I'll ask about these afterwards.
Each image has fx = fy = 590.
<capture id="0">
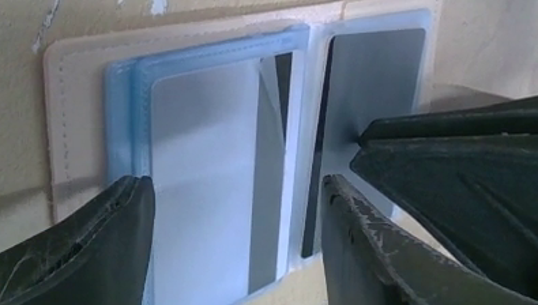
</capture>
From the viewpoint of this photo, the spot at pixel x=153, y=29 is 15.0cm away.
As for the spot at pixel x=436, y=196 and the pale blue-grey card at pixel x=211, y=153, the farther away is the spot at pixel x=436, y=196.
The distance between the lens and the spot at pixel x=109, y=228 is 10.5cm.
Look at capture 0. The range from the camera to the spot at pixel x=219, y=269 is 19.3cm.
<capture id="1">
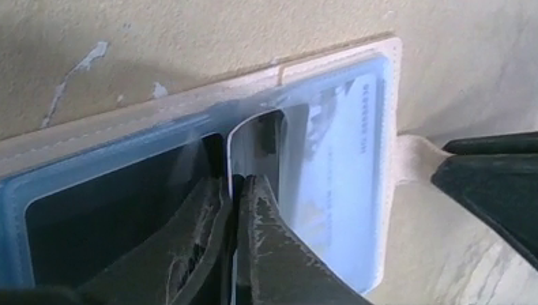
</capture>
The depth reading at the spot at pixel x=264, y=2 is 15.7cm.
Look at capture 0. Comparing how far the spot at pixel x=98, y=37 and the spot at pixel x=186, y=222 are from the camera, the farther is the spot at pixel x=186, y=222.
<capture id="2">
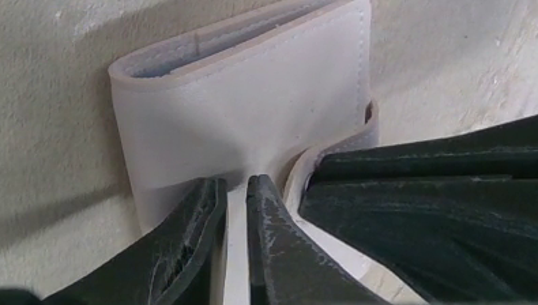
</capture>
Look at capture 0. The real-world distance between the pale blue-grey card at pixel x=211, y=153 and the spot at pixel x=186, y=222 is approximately 2.2cm.
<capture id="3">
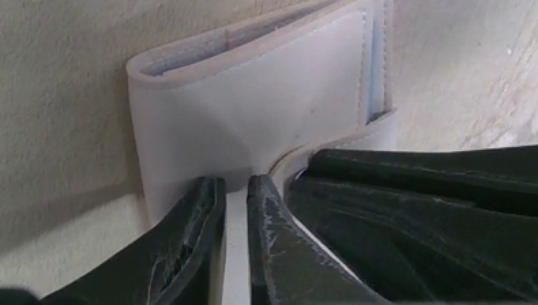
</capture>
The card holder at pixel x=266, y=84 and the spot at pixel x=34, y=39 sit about 5.8cm from each other.
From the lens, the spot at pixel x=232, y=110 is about 14.8cm away.
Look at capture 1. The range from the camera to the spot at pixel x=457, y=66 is 24.1cm.
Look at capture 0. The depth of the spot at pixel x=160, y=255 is 17.3cm.
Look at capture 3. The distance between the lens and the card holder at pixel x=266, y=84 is 15.1cm.
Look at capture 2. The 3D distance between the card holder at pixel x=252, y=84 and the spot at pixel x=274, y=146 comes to 2.1cm.
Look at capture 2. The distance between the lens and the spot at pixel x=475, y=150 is 13.6cm.
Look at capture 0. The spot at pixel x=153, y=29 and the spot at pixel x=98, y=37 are 1.5cm apart.
